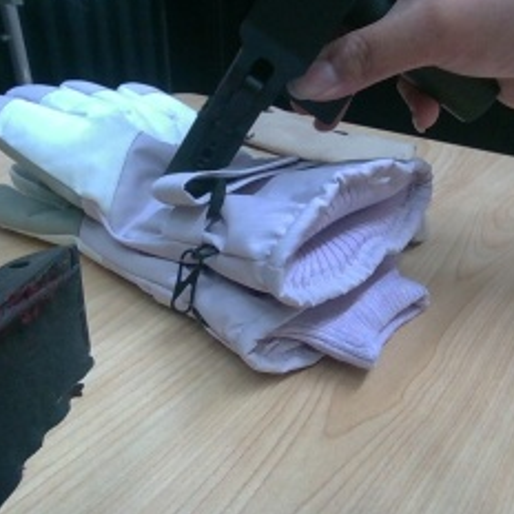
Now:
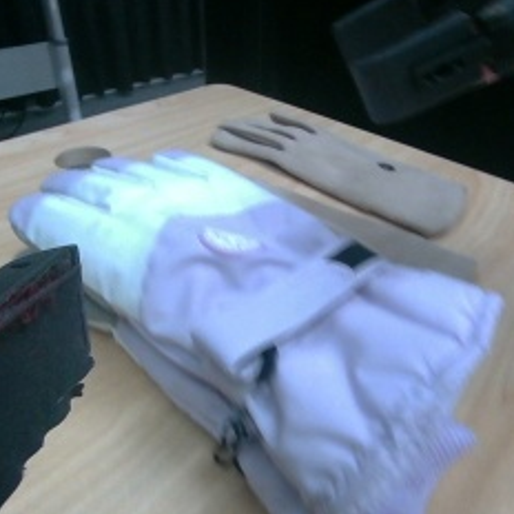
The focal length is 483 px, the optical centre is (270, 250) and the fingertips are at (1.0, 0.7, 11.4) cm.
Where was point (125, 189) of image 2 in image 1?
[96, 106]
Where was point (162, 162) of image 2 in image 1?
[131, 96]
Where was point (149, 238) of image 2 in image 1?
[124, 143]
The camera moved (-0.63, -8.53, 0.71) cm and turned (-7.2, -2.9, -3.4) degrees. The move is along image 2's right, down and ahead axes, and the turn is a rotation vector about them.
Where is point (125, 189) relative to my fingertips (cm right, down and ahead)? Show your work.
Same point in image 1: (96, 106)
Lens distortion: small
Corrected for the turn = (96, 106) rotated by (7.2, 2.9, 3.4) degrees = (126, 30)
Shift in y = 30 - 189 = -159 px
Pixels from centre = 30 - 250 = -220 px
Depth = (focal length · move down - pixels from centre · move ahead) / shift = (483 · (-8.53) - (-220) · 0.71) / (-159) = (-4119.99 - (-156.2)) / (-159) = -3963.79 / (-159) = 24.9 cm
Right of the camera = (x - centre x) · depth / focal length = (125 - 270) · 24.9 / 483 = -7.5 cm
Down from the camera = (y - centre y) · depth / focal length = (189 - 250) · 24.9 / 483 = -3.1 cm
Offset = (right, down, depth) - fingertips = (-7.5, -3.1, 24.9) - (1.0, 0.7, 11.4) = (-8.5, -3.8, 13.5) cm
Would closing now pinch that exact spot? no
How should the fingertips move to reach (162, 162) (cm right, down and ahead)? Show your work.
Same point in image 1: (131, 96)
Lens distortion: small
Corrected for the turn = (131, 96) rotated by (7.2, 2.9, 3.4) degrees = (162, 21)
Shift in y = 21 - 162 = -141 px
Pixels from centre = 21 - 250 = -229 px
Depth = (focal length · move down - pixels from centre · move ahead) / shift = (483 · (-8.53) - (-229) · 0.71) / (-141) = (-4119.99 - (-162.59)) / (-141) = -3957.4 / (-141) = 28.1 cm
Right of the camera = (x - centre x) · depth / focal length = (162 - 270) · 28.1 / 483 = -6.3 cm
Down from the camera = (y - centre y) · depth / focal length = (162 - 250) · 28.1 / 483 = -5.1 cm
Offset = (right, down, depth) - fingertips = (-6.3, -5.1, 28.1) - (1.0, 0.7, 11.4) = (-7.3, -5.8, 16.7) cm
Would closing now pinch that exact spot? no
